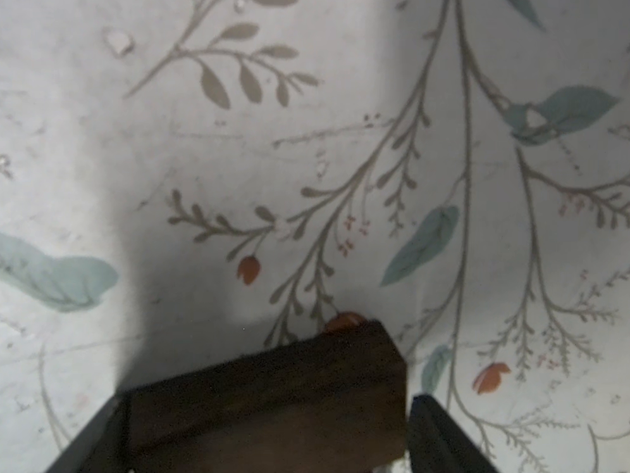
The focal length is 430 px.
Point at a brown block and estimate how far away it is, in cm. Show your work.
Location: (250, 432)
Edges: (133, 469), (405, 384)
Size in the image = √((405 − 133)² + (469 − 384)²) = 285 px
Physical size ≈ 5.7 cm
Depth = focal length × physical size ÷ size in the image = 430 × 5.7 ÷ 285 = 8.6 cm
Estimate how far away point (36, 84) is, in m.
0.07
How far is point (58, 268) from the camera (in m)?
0.08
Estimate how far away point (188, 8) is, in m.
0.07
